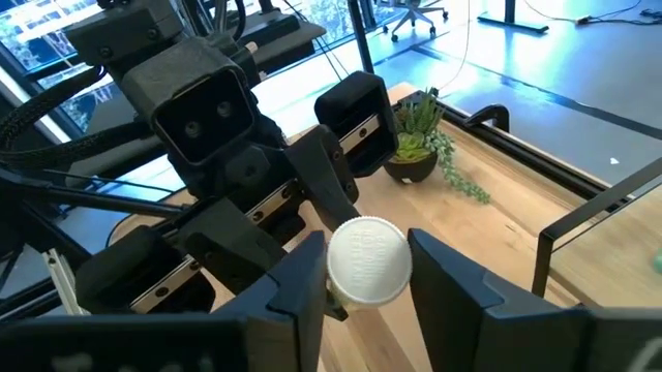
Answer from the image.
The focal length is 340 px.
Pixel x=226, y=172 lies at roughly 0.172 metres from the camera.
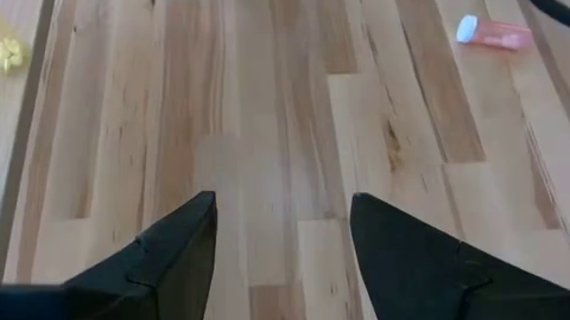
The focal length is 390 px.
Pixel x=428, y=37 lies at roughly 0.397 metres from the camera.
